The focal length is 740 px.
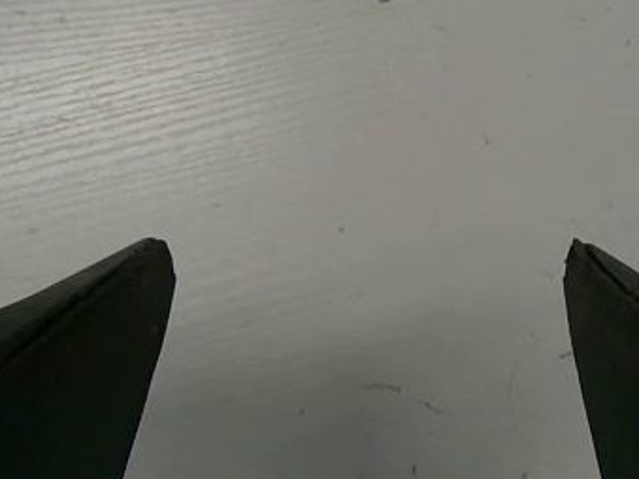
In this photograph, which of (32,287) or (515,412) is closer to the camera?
(32,287)

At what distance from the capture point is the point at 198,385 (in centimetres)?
29.1

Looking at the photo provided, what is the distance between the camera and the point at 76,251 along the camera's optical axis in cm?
28.2

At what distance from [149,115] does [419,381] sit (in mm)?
151

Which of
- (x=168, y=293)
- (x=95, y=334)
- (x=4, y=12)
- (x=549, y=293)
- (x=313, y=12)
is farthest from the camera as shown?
(x=549, y=293)

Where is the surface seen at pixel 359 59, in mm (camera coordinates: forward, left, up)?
(302, -17, 75)

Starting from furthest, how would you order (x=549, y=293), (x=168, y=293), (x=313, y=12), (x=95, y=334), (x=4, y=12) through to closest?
(x=549, y=293), (x=313, y=12), (x=4, y=12), (x=168, y=293), (x=95, y=334)

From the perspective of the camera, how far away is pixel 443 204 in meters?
0.309

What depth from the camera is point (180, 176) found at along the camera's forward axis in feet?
0.947

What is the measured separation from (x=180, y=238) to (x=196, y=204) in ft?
0.047

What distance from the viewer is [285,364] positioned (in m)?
0.297

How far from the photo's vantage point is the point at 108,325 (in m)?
0.125

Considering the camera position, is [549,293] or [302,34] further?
[549,293]

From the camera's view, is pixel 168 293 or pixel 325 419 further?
pixel 325 419

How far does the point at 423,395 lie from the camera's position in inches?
12.13

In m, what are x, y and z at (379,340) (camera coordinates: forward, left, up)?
(0.304, -0.025, -0.041)

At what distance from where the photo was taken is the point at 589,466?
0.323m

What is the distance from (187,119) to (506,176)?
136 mm

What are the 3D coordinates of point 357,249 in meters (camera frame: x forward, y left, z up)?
(0.302, -0.016, -0.004)

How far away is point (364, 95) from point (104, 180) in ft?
0.350

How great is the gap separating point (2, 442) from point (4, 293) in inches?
7.78

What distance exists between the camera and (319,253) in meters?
0.299

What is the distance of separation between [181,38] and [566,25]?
0.556ft
